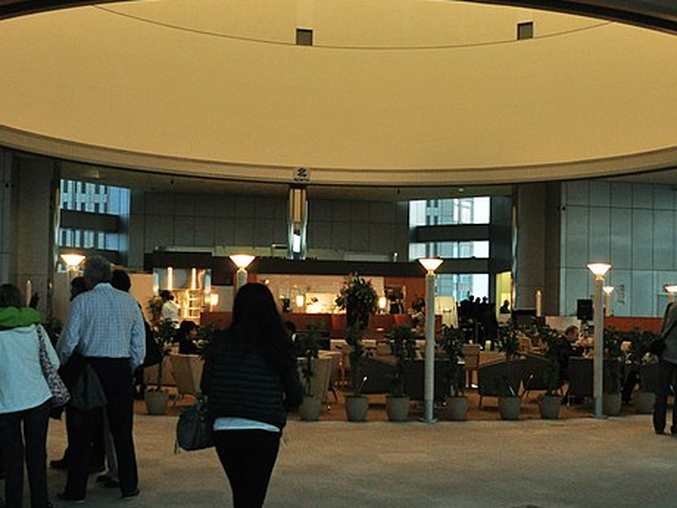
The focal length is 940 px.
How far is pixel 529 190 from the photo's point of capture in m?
26.9

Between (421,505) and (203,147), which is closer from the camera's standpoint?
(421,505)

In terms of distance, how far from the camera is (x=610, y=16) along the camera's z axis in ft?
33.4

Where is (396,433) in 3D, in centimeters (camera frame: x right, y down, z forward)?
(62, 192, 990)

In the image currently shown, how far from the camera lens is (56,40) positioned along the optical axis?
16363mm

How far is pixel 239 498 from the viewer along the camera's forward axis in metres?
4.27

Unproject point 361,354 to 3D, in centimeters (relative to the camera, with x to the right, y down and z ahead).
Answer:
(30, 130, 1211)

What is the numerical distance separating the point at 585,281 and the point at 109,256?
17074 mm

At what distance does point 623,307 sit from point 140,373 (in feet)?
56.9

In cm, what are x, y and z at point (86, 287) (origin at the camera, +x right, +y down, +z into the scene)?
(-191, 26, 730)

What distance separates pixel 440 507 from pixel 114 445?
7.77ft

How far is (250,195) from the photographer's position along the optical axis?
32881 millimetres

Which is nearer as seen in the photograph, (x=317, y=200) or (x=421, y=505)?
(x=421, y=505)

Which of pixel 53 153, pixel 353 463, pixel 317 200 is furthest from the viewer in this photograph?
pixel 317 200

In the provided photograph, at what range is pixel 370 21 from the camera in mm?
16083

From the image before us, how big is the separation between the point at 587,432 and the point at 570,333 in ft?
14.9

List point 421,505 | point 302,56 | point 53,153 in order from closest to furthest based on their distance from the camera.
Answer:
1. point 421,505
2. point 302,56
3. point 53,153

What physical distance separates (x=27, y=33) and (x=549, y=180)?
13181 mm

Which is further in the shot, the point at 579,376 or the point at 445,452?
the point at 579,376

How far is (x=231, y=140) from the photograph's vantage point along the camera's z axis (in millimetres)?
23019

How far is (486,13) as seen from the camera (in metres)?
15.8

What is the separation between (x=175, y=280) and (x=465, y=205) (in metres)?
14.9

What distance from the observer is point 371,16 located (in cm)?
1589
